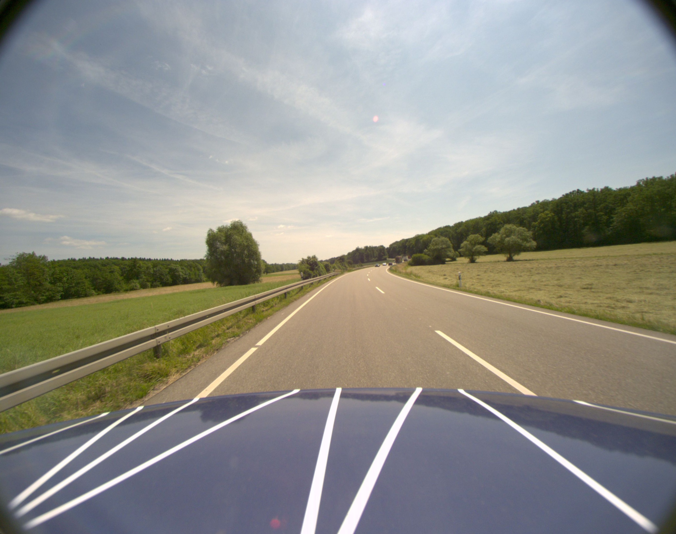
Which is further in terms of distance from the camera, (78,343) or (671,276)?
(671,276)

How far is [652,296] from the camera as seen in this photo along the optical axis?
1375cm

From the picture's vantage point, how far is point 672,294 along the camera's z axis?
530 inches

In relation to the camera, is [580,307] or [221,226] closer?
[580,307]

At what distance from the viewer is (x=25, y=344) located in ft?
34.2

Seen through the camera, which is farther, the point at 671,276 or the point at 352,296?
the point at 671,276

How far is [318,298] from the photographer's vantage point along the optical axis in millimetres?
12687

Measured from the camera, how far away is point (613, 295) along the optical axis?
1532cm

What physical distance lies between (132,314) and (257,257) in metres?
39.5

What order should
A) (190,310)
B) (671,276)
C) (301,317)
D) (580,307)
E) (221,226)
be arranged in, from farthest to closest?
(221,226)
(671,276)
(190,310)
(580,307)
(301,317)

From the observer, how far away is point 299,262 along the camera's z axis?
142 feet

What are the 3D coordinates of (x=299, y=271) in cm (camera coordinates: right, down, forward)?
(-649, 22, 3867)

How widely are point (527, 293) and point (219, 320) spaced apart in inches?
856

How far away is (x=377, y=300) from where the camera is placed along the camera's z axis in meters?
11.6

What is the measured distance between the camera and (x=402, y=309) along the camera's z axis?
29.5 ft

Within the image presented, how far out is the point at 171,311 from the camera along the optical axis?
55.9ft

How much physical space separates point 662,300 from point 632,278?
13589 millimetres

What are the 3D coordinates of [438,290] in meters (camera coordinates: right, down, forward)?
(6.41, 1.32, 15.34)

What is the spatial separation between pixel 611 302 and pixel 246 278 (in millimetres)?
56468

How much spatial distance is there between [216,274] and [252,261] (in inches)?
347

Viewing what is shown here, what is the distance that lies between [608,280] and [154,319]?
37.1m

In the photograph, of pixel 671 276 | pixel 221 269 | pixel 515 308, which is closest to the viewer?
pixel 515 308

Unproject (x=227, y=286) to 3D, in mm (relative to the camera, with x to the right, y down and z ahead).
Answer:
(-23177, 3438, 49351)
